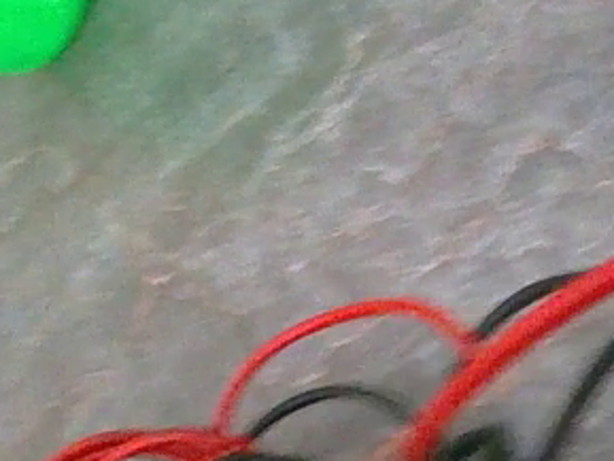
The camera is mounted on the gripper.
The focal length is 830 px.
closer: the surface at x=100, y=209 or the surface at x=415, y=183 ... The surface at x=415, y=183.
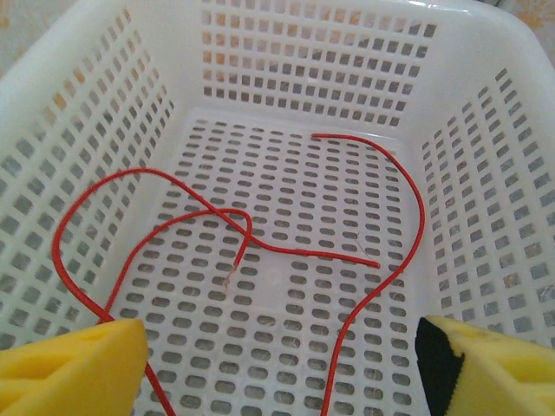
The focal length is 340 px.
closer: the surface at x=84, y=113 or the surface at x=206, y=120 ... The surface at x=84, y=113.
